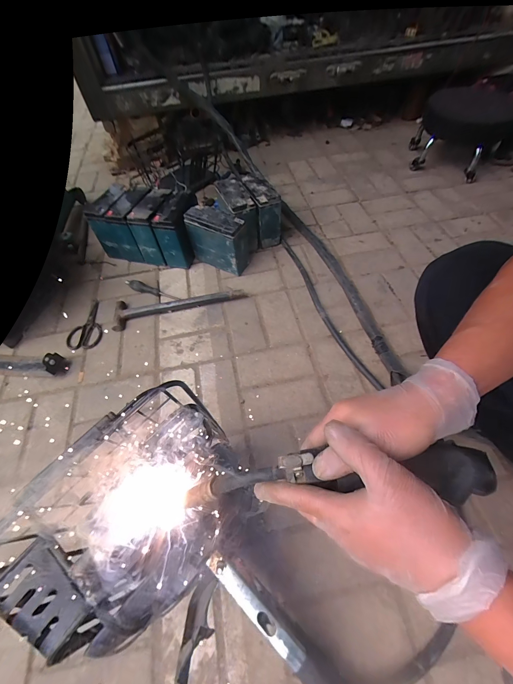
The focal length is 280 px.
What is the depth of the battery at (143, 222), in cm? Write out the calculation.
Edges: (153, 188), (149, 264)
Real size: about 24.6 cm
Apparent size = sqrt((153 - 149)^2 + (264 - 188)^2) = 76 px
Distance = focal length * real size / apparent size = 280 * 24.6 / 76 = 90.6 cm
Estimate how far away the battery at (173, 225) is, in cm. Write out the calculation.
Edges: (179, 191), (176, 268)
Real size: about 24.5 cm
Apparent size = sqrt((179 - 176)^2 + (268 - 191)^2) = 77 px
Distance = focal length * real size / apparent size = 280 * 24.5 / 77 = 89.1 cm
